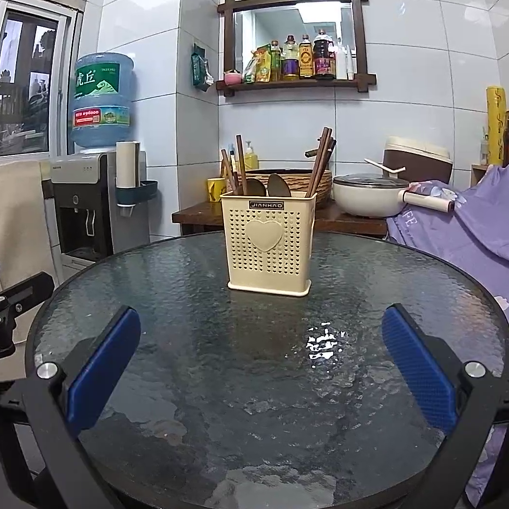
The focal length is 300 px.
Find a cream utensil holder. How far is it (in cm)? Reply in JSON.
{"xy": [268, 246], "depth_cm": 45.6}
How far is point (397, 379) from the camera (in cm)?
25.8
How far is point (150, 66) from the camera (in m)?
1.11
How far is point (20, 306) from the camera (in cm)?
13.1
